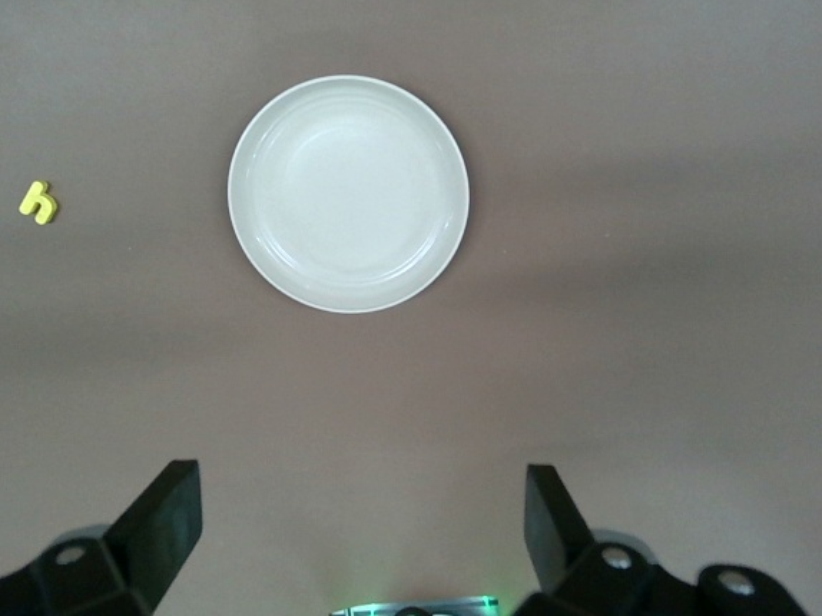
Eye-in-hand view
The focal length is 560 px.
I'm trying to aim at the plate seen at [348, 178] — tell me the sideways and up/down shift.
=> Go 34 mm to the left and 105 mm up.
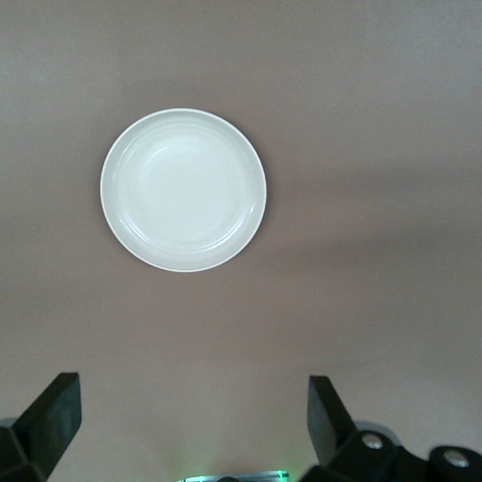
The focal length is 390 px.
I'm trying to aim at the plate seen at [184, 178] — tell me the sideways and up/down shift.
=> Go 34 mm to the left and 102 mm up.
